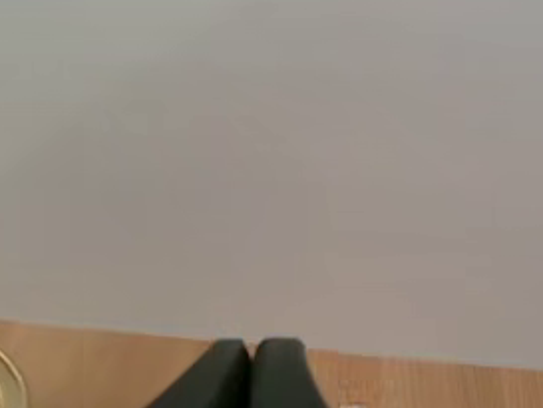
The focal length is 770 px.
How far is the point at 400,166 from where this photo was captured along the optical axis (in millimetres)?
485

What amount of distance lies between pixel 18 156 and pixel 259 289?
0.183m

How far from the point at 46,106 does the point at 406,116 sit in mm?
229

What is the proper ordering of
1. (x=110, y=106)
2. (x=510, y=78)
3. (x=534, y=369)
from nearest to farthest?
(x=510, y=78) < (x=110, y=106) < (x=534, y=369)

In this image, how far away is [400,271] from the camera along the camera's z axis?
20.41 inches

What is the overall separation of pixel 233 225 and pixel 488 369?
204mm

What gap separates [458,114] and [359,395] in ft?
0.641

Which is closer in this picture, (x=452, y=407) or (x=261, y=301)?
(x=452, y=407)

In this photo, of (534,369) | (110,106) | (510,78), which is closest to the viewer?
(510,78)

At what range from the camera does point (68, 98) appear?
0.501 meters

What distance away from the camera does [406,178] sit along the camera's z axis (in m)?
0.488

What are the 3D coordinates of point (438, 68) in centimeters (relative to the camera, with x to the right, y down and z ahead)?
(10.1, -8.1, 45.4)

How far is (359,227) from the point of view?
0.509 m

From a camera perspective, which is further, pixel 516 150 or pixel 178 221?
pixel 178 221

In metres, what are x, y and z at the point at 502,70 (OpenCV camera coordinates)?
(0.138, -0.080, 0.449)

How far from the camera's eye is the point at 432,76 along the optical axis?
1.499ft

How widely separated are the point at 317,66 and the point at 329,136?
46 mm

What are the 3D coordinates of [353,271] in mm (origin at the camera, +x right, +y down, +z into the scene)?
(56, 46, 524)

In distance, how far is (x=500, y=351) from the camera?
0.533 meters

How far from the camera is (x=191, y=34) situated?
46.9 centimetres

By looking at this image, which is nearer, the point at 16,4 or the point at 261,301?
the point at 16,4

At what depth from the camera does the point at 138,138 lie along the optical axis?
1.658 ft

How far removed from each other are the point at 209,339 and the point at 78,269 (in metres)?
0.104
